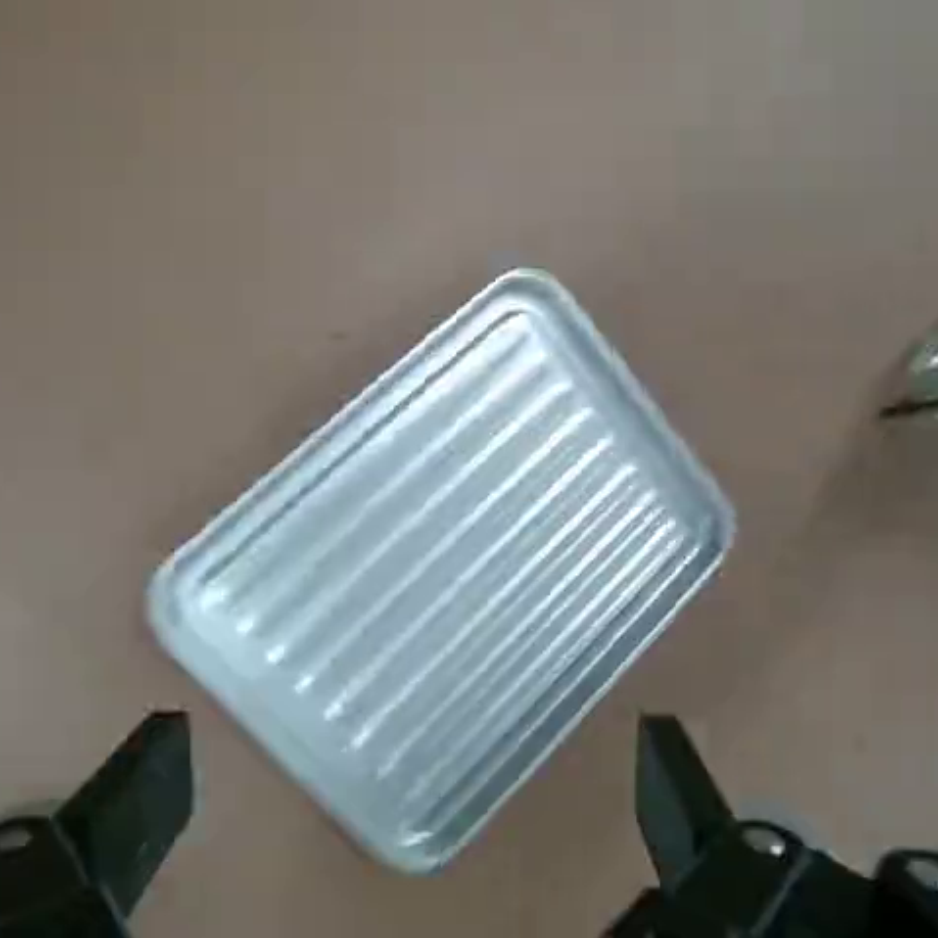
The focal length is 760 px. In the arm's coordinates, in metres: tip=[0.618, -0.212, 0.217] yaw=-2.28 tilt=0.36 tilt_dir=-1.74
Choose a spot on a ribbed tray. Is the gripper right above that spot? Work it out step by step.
Ribbed tray: at (441, 562)
Where the gripper would land: (311, 610)
Offset right in the picture ~ 0.065 m
Offset up in the picture ~ 0.021 m
Picture right, in the arm's axes = (cos(yaw), sin(yaw)) = (cos(-2.28), sin(-2.28)) = (-0.651, -0.759)
Picture up, in the arm's axes = (-sin(yaw), cos(yaw)) = (0.759, -0.651)
Move = offset right * picture right + offset up * picture up = 0.065 * (-0.651, -0.759) + 0.021 * (0.759, -0.651) = (-0.026, -0.063) m
New position = tip + move = (0.618, -0.212) + (-0.026, -0.063) = (0.592, -0.275) m
Distance to move = sqrt((-0.026)**2 + (-0.063)**2) = 0.068 m
Lined up (within 0.02 m)? 0.068 >= 0.02, so no
